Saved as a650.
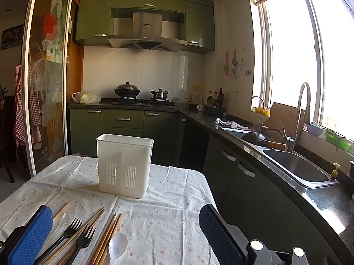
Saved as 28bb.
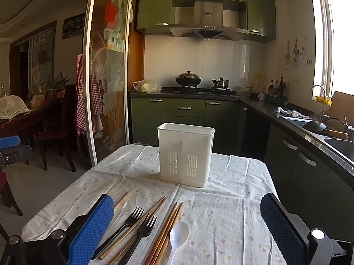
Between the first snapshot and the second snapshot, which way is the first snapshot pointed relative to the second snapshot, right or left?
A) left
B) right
B)
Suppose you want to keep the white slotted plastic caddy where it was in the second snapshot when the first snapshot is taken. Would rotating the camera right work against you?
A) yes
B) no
A)
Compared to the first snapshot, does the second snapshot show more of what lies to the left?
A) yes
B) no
A)
